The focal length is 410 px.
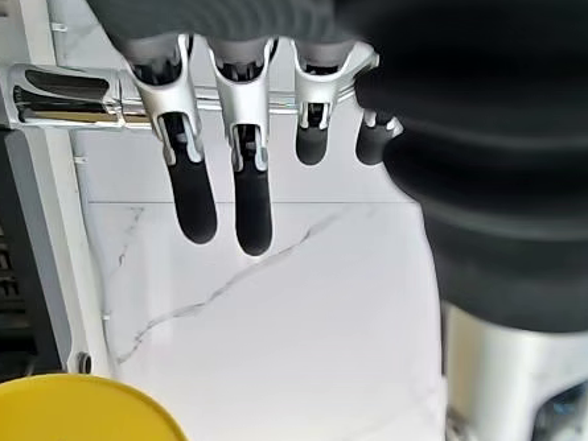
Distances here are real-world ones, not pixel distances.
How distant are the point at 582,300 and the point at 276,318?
0.62m

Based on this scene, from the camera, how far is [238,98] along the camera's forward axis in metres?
0.13

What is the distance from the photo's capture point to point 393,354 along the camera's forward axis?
770 millimetres

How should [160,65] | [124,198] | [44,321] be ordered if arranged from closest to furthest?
[160,65], [44,321], [124,198]

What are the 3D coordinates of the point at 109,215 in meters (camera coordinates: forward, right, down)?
(0.524, -0.229, -0.005)

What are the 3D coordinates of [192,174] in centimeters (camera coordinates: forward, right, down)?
(14.1, -3.4, -1.5)

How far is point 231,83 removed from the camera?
129 millimetres

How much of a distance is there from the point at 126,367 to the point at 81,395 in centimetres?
36.8

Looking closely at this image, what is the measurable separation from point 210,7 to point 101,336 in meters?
0.61

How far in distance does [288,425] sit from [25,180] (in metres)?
0.65

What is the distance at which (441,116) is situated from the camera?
61mm

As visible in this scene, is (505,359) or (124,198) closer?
(505,359)

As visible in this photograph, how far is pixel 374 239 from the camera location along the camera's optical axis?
643mm

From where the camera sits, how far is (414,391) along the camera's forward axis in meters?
0.84

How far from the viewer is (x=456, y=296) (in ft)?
0.24

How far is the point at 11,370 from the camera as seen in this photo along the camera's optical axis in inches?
14.60

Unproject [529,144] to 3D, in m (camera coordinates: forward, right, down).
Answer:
(0.056, 0.032, -0.010)

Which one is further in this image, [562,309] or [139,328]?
[139,328]

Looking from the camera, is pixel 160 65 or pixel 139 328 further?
pixel 139 328

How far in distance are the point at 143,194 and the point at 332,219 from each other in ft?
0.86

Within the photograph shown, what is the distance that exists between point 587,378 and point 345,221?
54.8cm

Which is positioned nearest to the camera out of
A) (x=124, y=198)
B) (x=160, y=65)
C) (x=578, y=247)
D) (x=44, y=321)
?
(x=578, y=247)

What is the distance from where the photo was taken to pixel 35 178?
36.3 cm
